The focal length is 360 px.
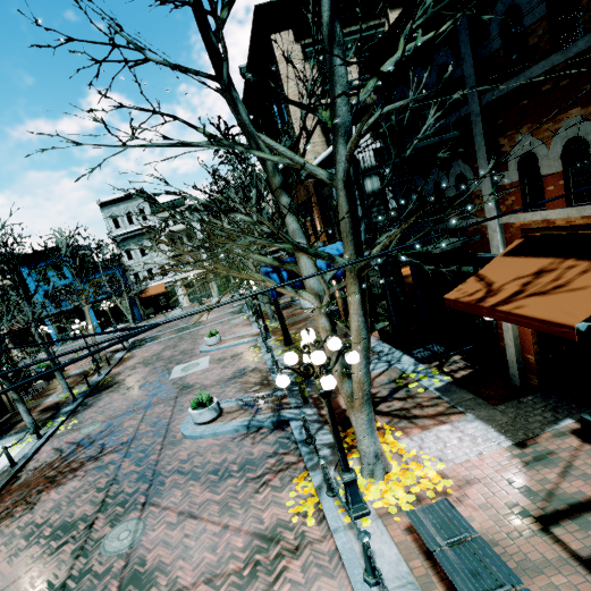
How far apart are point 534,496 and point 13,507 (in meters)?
13.4

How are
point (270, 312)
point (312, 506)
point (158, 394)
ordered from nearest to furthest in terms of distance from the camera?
point (312, 506) < point (158, 394) < point (270, 312)

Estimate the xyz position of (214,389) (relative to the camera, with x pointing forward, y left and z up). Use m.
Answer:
(14.90, 3.45, -4.03)

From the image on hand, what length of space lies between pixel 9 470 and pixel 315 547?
12455mm

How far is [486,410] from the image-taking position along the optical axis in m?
8.76

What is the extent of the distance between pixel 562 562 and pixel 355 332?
167 inches

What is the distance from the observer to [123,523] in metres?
8.03

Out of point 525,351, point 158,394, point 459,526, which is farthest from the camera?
point 158,394

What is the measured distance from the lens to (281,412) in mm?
11176

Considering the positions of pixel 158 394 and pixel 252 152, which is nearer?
pixel 252 152

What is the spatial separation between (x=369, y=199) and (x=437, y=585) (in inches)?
410

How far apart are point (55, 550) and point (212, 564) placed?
173 inches

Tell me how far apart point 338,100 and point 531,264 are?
476 cm

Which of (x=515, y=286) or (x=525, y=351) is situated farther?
(x=525, y=351)

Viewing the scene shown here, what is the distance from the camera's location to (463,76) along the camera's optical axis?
8693 mm

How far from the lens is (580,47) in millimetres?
6185

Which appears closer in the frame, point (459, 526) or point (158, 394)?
point (459, 526)

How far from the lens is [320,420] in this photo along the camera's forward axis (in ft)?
33.3

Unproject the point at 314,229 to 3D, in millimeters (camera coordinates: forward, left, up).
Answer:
(19843, -942, 3429)

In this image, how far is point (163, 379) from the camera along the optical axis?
18131 millimetres

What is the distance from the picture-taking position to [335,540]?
20.1 ft

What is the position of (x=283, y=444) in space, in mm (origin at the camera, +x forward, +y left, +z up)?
(9690, 368, -4108)

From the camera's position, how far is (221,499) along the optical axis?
8061 millimetres
